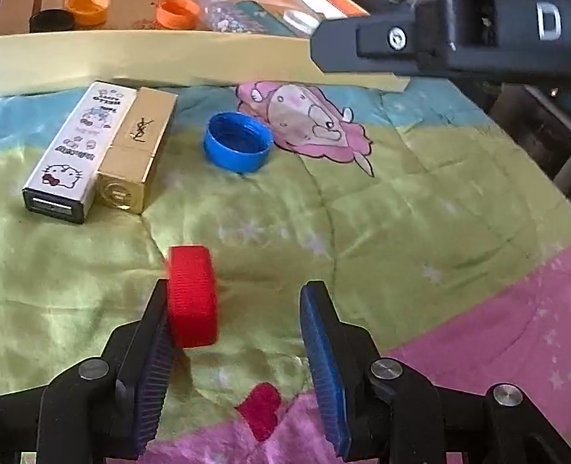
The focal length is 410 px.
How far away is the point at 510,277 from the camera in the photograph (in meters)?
0.188

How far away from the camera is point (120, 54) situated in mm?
173

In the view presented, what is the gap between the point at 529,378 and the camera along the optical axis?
14.8 centimetres

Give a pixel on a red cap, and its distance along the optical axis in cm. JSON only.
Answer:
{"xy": [192, 303], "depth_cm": 10.7}

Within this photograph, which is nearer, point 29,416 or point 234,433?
point 29,416

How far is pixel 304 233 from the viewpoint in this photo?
0.165 m

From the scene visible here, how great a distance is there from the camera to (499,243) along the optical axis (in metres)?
0.203

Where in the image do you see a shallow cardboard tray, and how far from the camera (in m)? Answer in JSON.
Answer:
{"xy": [67, 66], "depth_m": 0.165}

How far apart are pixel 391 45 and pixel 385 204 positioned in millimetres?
100

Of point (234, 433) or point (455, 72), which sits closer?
point (455, 72)

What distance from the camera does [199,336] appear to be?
0.110m

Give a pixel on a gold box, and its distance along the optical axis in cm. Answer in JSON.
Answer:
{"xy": [136, 148], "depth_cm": 14.5}

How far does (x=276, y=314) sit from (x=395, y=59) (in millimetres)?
89

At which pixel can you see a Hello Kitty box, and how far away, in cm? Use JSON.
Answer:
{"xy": [73, 150], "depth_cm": 14.1}

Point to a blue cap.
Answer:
(237, 142)

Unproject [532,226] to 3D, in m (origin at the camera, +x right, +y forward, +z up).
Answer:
(0.160, 0.229, -0.001)

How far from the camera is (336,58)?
4.72 inches

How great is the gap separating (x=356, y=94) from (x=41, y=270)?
0.217 meters

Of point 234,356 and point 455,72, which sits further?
point 234,356

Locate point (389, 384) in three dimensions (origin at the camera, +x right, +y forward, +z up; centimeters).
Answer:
(2.1, 7.6, -3.1)

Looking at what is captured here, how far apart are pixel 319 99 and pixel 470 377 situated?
17.2cm

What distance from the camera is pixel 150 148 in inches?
5.82
